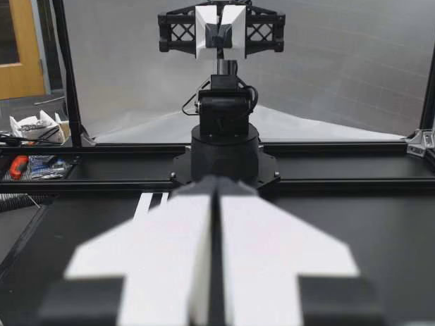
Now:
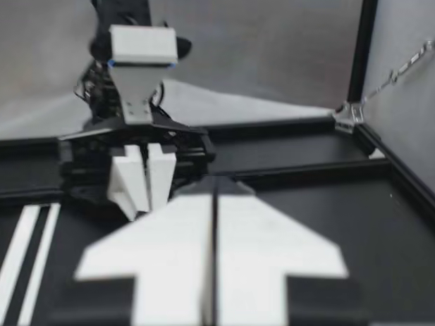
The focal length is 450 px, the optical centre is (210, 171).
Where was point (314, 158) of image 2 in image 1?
[385, 173]
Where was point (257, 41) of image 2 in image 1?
[338, 74]
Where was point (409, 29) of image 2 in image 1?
out of view
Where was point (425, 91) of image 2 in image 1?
out of view
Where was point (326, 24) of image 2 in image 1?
[403, 60]
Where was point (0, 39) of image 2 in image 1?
[125, 64]
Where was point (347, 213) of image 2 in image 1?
[413, 216]
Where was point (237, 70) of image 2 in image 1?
[319, 98]
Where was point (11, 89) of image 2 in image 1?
[129, 105]
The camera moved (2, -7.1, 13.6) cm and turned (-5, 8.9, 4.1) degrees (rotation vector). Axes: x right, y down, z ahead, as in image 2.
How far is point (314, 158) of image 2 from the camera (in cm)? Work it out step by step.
Same point in image 1: (385, 173)
Lens distortion: small
With the camera's turn undone = (385, 173) rotated by (5, -8.9, -4.1) degrees = (307, 125)
Parallax in y = 125 - 158 = -33 px
Pixels from centre = 125 - 171 = -46 px
Depth = (focal length * move down - pixels from centre * move ahead) / parallax = (450 * (-7.1) - (-46) * 13.6) / (-33) = (-3195 - (-625.6)) / (-33) = -2569.4 / (-33) = 77.9 cm
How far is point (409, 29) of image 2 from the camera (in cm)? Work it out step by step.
Same point in image 1: out of view, so can't triangulate
Depth ~ 71.6 cm
